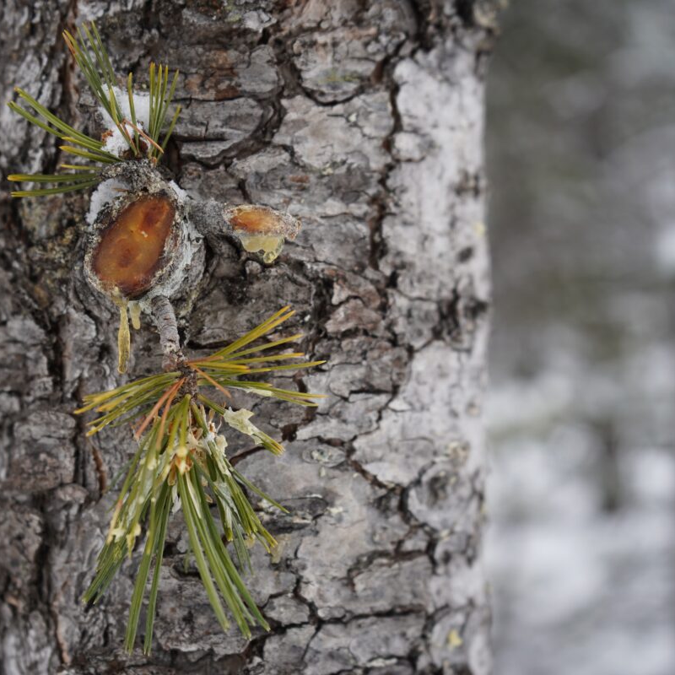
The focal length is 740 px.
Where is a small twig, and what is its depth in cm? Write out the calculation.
Pixel: (168, 333)
Edges: (159, 295), (175, 369)
Span in pixels = √((175 - 159)² + (369 - 295)²) = 76 px
Actual span ≈ 2.4 cm
Distance = focal length · actual span / span in pixels = 740 · 2.4 / 76 = 23.4 cm
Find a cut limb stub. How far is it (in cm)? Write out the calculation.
Pixel: (261, 229)
Edges: (224, 216), (292, 238)
Span in pixels = √((292 - 224)² + (238 - 216)²) = 71 px
Actual span ≈ 2.3 cm
Distance = focal length · actual span / span in pixels = 740 · 2.3 / 71 = 24.0 cm
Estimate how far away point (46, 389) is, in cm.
28.2
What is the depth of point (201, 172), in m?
0.264
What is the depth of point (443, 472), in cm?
30.0
